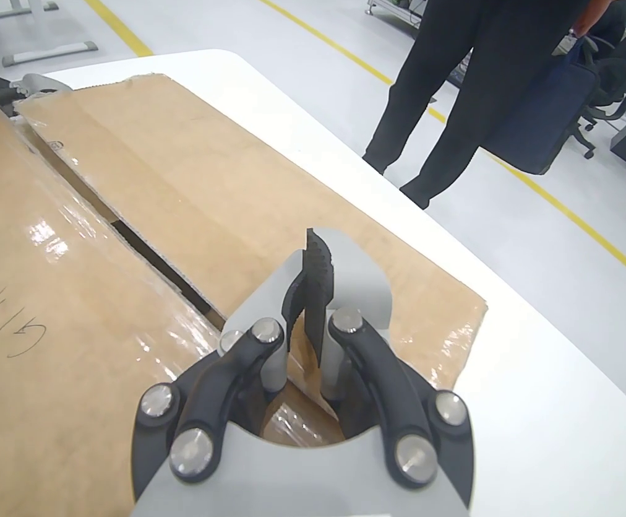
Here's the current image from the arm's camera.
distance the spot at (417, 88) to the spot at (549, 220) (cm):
118.2
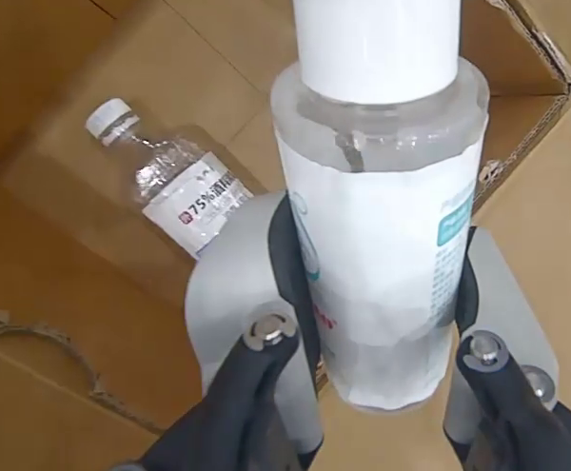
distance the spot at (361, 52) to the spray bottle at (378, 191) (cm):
2.1
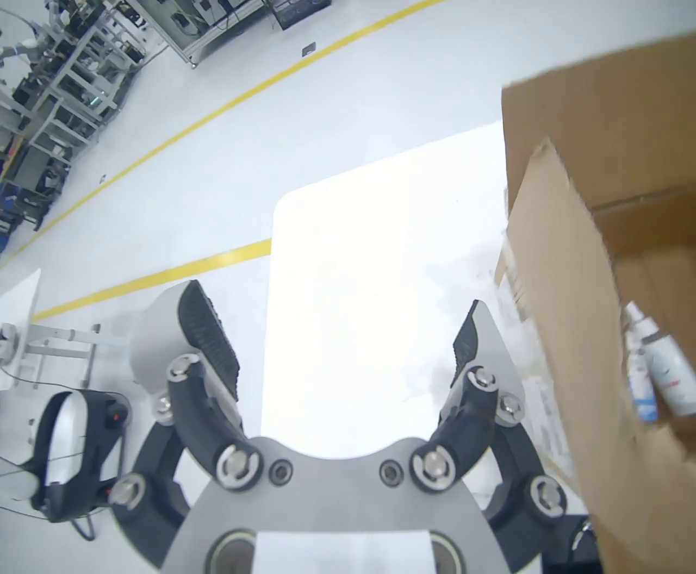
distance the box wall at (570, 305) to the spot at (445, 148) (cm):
41.9
